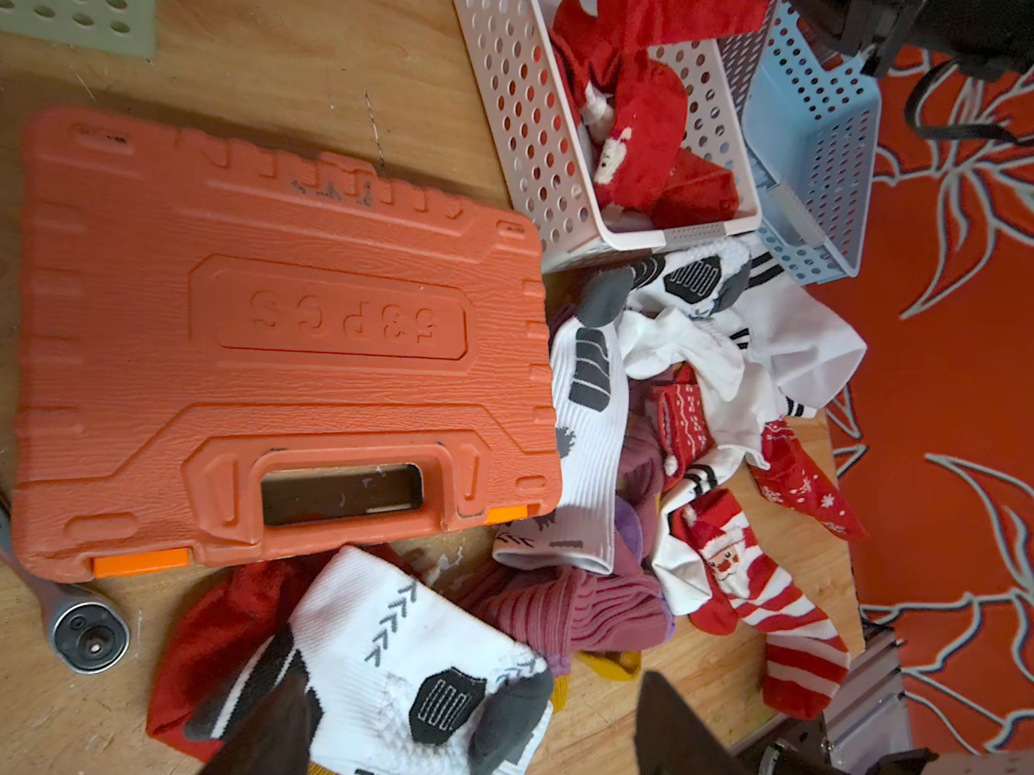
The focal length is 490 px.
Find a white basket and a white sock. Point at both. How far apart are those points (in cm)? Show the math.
White basket: at (521, 134), depth ~ 35.5 cm
White sock: at (570, 536), depth ~ 33.3 cm
Difference in the image plane ~ 27.0 cm
Depth difference = 35.5 - 33.3 = 2.2 cm
Distance = sqrt(difference in the image plane**2 + depth difference**2) = sqrt(27.0**2 + 2.2**2) = 27.1 cm
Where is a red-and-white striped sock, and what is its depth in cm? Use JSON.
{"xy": [806, 654], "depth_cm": 45.1}
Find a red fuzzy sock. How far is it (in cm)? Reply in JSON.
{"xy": [792, 484], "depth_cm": 47.5}
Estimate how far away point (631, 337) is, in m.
0.402
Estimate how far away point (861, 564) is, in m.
0.667
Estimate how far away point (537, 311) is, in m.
0.317
